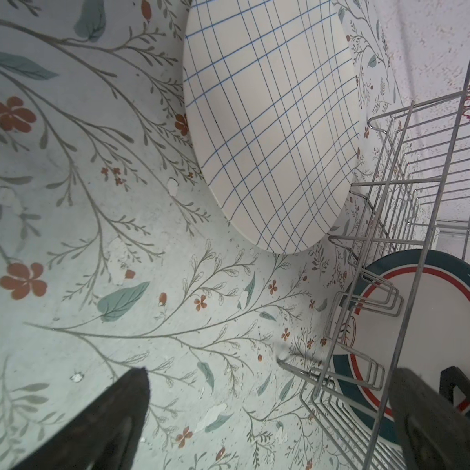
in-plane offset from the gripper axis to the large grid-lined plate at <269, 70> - Right: 0.3 centimeters, then up: 10.4 centimeters.
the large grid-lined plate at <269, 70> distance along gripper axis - 20.9 centimeters.
